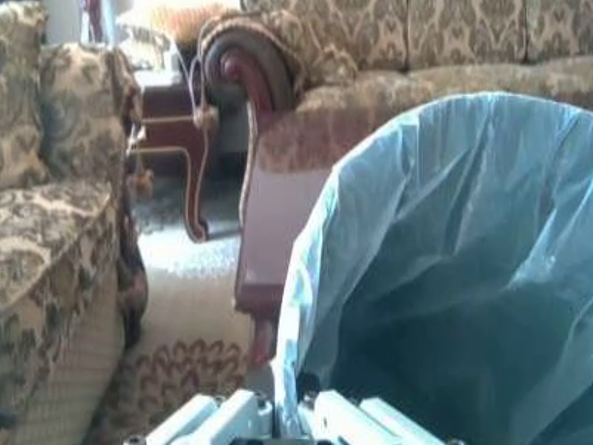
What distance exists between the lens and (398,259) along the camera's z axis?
0.242m

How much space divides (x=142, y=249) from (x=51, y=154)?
0.830 m

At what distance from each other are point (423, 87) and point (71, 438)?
1.487 meters

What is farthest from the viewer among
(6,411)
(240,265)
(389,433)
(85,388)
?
(85,388)

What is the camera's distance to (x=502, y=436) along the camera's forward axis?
25.7 cm

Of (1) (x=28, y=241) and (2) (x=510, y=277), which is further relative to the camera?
(1) (x=28, y=241)

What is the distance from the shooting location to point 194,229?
80.96 inches

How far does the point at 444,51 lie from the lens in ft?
7.728

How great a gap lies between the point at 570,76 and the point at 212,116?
4.446 ft

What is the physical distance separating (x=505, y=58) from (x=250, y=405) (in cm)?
249.5

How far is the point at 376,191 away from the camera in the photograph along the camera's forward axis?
22.2 centimetres

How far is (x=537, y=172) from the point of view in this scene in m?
0.237

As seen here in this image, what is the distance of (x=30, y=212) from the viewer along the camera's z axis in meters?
1.004

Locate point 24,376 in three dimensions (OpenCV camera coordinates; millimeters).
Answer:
(-467, 198, 782)

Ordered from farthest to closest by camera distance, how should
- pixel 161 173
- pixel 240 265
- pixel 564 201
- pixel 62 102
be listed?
pixel 161 173 → pixel 62 102 → pixel 240 265 → pixel 564 201

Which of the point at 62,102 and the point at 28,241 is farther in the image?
the point at 62,102

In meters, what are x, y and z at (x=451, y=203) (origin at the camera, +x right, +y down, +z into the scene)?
(0.074, -0.007, 0.239)

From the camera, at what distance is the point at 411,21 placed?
2.355 m

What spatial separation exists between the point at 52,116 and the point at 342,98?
102.6 cm

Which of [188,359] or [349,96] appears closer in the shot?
[188,359]

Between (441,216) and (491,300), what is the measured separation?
0.045 metres

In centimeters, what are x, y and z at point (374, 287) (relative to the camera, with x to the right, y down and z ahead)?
(3.8, 2.4, 24.4)

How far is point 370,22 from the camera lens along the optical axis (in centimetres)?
233.0
